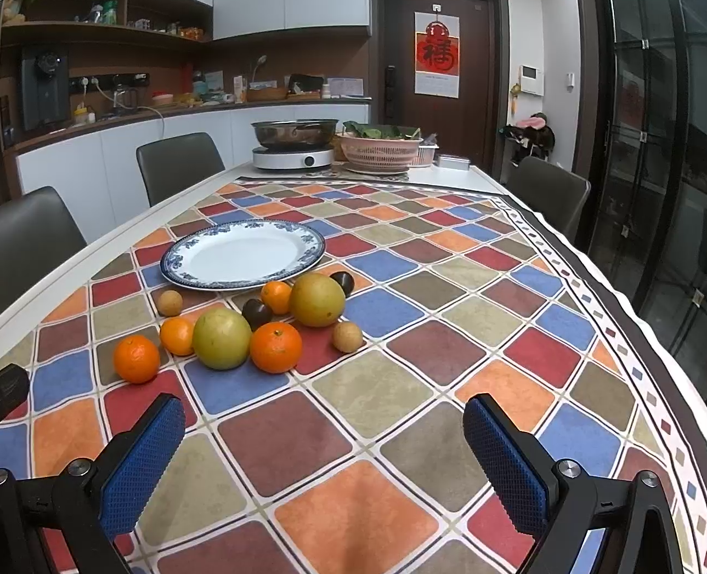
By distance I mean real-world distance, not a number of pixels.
Tell me the distance between pixel (100, 302) and pixel (321, 46). Roughly is fine. Answer in a sentence. -> Between pixel (100, 302) and pixel (321, 46), the distance is 227 centimeters.
How far from the camera would you say pixel (145, 73) is? Roughly is fine. Answer in a sentence. -> The camera sees pixel (145, 73) at a depth of 140 centimeters.
Order pixel (321, 46) and pixel (516, 478) by distance to the camera: which is closest? Answer in a sentence. -> Checking pixel (321, 46) against pixel (516, 478), the one with less depth is pixel (516, 478).
Less than 67 centimeters from the camera: is that where pixel (100, 302) is? -> yes
